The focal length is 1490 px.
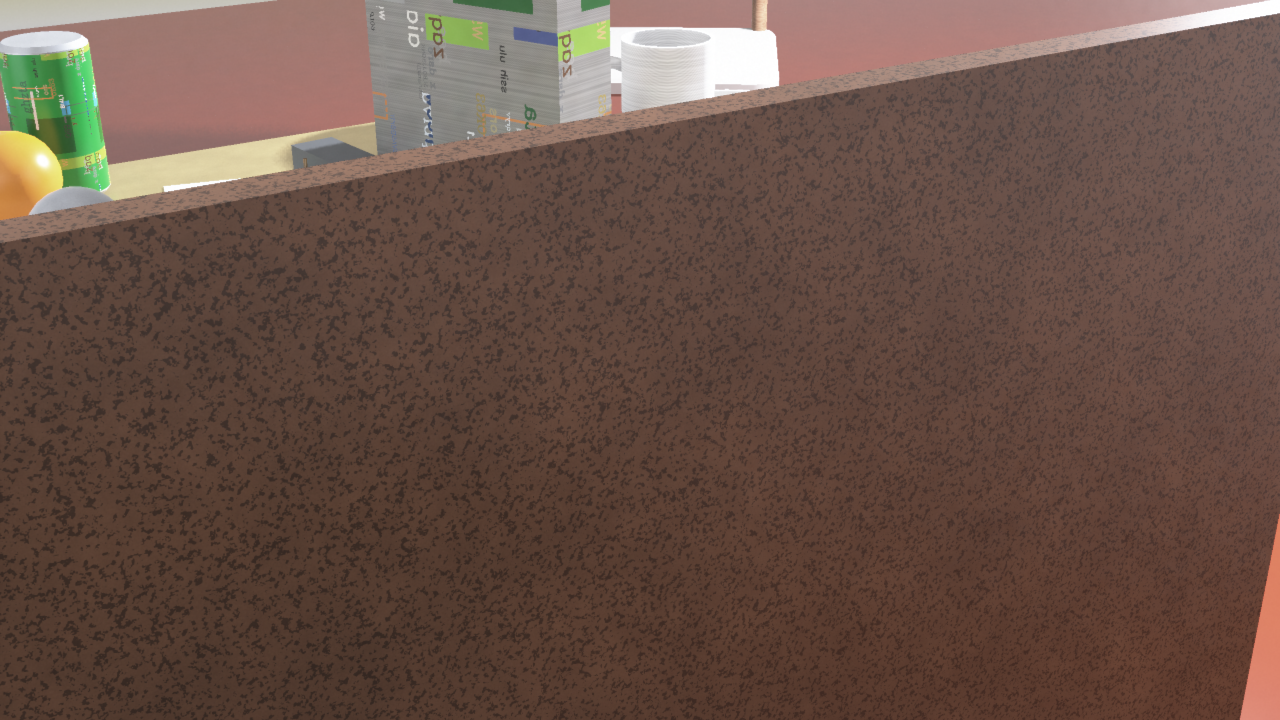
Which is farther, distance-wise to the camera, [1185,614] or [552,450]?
[1185,614]

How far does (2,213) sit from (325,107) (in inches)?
122.70

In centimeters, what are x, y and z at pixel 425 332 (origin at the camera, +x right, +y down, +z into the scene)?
(-6.9, -0.9, 48.1)

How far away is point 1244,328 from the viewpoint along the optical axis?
0.741m

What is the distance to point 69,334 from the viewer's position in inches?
16.45

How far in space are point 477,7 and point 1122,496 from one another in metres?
0.582

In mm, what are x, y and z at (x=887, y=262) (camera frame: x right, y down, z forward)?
(97, -38, 587)

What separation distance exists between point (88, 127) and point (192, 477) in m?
0.783

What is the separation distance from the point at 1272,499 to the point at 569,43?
0.545 metres

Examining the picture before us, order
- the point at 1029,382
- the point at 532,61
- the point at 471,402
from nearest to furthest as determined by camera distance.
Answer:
the point at 471,402, the point at 1029,382, the point at 532,61

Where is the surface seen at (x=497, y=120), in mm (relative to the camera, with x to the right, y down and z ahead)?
(-104, -175, 1093)

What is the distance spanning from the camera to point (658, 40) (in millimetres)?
1202

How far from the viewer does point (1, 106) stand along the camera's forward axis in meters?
4.139

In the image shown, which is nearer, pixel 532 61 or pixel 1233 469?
pixel 1233 469

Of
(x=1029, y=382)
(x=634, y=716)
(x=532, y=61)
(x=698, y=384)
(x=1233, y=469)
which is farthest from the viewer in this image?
(x=532, y=61)

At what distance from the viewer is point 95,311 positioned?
16.52 inches

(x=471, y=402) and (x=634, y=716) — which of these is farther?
(x=634, y=716)

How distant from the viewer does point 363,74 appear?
445.8 centimetres

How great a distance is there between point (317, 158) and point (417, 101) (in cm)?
8.8

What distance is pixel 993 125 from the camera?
0.593 metres

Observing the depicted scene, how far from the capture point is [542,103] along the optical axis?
106.2cm

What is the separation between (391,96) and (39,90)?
26.0cm

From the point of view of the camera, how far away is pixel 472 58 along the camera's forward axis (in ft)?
3.568
